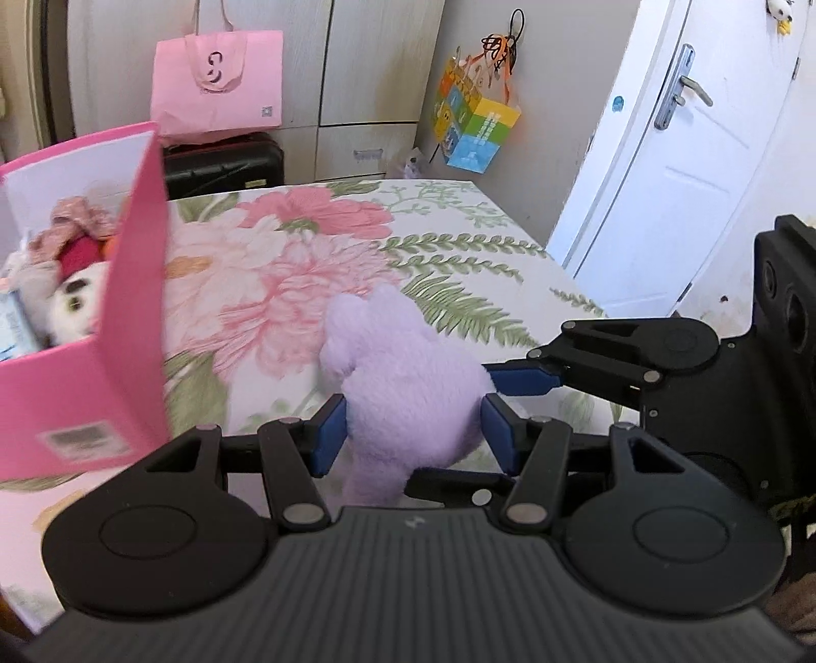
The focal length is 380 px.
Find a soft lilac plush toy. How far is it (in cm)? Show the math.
Pixel: (414, 390)
Opposite edges: (347, 402), (490, 379)
Size in the image = √((490 - 347)² + (402 - 379)²) = 145 px
Physical size ≈ 6.1 cm
Distance = focal length · physical size / size in the image = 380 · 6.1 / 145 = 16.0 cm
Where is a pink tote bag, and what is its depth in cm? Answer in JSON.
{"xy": [217, 86], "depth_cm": 65.8}
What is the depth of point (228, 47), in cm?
63.0
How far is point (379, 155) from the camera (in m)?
1.173
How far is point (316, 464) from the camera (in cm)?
10.1
